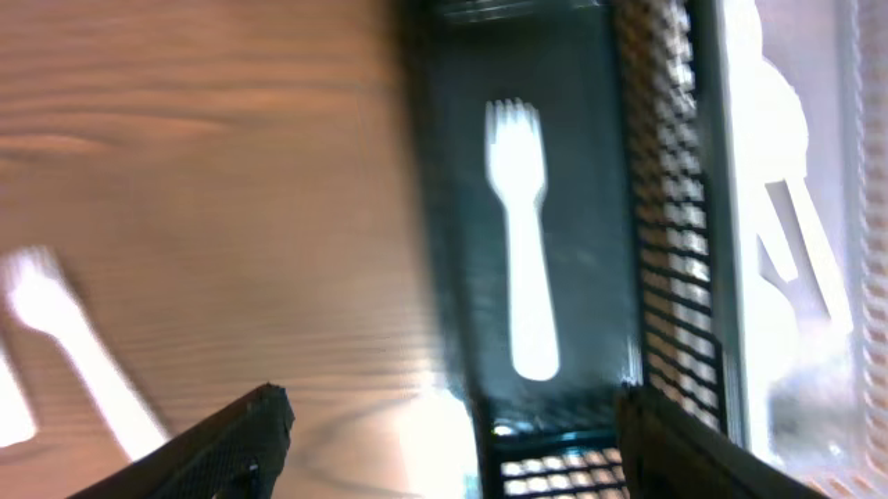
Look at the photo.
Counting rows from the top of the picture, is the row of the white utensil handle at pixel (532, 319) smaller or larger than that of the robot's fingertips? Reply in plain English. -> The row number is smaller for the white utensil handle at pixel (532, 319).
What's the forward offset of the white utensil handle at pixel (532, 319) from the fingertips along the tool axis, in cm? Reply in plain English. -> The approach depth from the fingertips to the white utensil handle at pixel (532, 319) is about 15.9 cm.
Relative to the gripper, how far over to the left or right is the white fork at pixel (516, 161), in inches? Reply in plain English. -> To be in line with the white fork at pixel (516, 161), the fingertips should slide 1.6 in to the right.
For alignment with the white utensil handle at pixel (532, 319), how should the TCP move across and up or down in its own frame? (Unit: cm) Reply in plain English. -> To center the white utensil handle at pixel (532, 319) on the tool axis, the gripper moves 5.2 cm to the right and 8.7 cm down.
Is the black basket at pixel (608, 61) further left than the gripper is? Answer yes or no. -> No.
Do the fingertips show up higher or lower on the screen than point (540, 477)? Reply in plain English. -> The fingertips are higher in the image.
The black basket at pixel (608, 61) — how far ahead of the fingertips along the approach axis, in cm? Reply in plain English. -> The remaining forward travel before the fingers are even with the black basket at pixel (608, 61) is 20.2 cm.
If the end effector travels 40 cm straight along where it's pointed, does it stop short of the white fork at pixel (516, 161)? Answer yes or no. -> No.
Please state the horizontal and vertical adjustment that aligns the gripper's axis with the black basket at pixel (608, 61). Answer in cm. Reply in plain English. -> To center the black basket at pixel (608, 61) on the tool axis, the gripper moves 9.0 cm to the right and 5.7 cm up.
